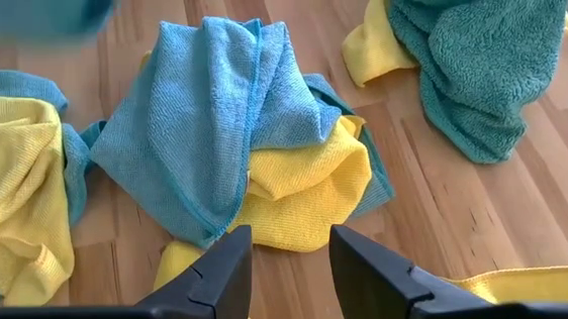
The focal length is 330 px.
**Question:** depth from camera for the blue towel seen at [32, 20]
Answer in cm.
**Answer:** approx. 35.9 cm

**Question:** Is the bright yellow microfiber towel seen at [309, 181] less than 20 cm away from the gripper tips or not?
**Answer:** yes

**Question:** The blue towel seen at [32, 20] is the target. How far do I shift sideways and vertically to align (cm)?
**Answer:** left 27.0 cm, up 9.7 cm

**Question:** How far must I translate sideways so my jaws align with the teal towel seen at [482, 43] (cm)?
**Answer:** right 17.6 cm

**Question:** Along the approach axis only, how far from the fingertips to the teal towel seen at [482, 43] (cm)?
**Answer:** approx. 20.8 cm

